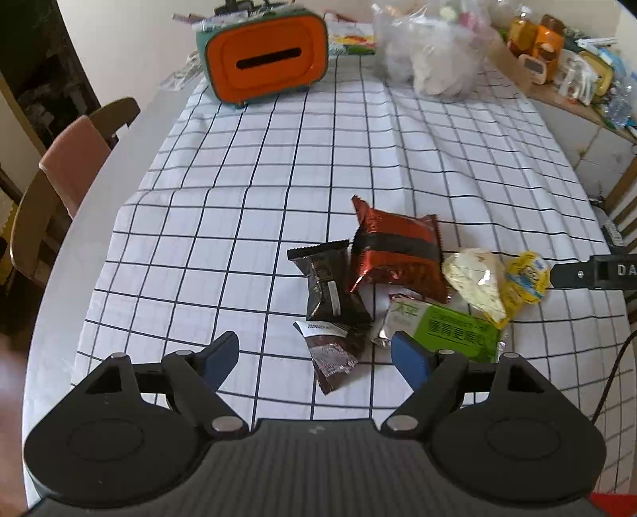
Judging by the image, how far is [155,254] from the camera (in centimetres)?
29.6

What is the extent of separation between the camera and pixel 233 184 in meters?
0.339

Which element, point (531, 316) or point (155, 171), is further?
point (155, 171)

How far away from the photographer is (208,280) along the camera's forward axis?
0.279m

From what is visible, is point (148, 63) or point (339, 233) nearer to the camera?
point (339, 233)

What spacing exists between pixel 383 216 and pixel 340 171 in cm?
12.8

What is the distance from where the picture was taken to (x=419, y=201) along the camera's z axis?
1.036 ft

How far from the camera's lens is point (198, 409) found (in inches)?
2.57

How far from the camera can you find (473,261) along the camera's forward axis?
218mm

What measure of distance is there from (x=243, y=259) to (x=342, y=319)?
0.384 feet

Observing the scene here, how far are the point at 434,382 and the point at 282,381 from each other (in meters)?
0.178

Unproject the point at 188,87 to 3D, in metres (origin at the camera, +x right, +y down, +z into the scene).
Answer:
(-0.255, -0.358, 0.483)

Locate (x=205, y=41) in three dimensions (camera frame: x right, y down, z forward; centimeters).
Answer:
(-14.9, -30.5, 30.1)

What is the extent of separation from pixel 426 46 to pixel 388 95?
110mm

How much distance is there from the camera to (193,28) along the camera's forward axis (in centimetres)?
31.8

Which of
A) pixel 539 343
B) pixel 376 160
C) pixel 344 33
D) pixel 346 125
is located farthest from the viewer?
pixel 344 33

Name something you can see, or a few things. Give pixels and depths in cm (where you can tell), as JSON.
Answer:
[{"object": "yellow cartoon packet", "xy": [526, 278], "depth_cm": 25.2}, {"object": "red packet", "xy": [398, 255], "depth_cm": 23.1}, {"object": "clear plastic bag", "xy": [434, 60]}, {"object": "checked cloth", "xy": [279, 167], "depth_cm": 34.9}, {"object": "orange tissue box", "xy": [267, 60], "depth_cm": 36.1}, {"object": "green packet", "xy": [450, 330], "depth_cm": 22.7}]

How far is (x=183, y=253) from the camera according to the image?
0.295 m
